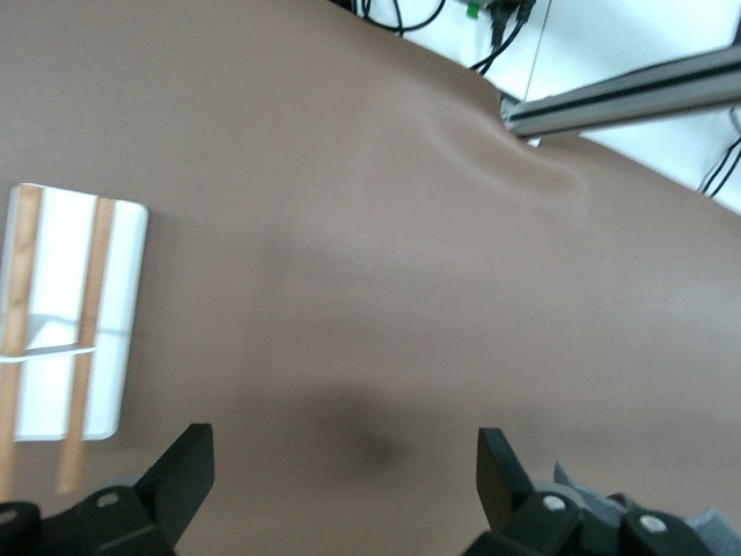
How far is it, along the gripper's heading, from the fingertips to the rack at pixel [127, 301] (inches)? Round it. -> about 11 inches
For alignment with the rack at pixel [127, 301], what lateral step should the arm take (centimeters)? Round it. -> left 24 centimeters
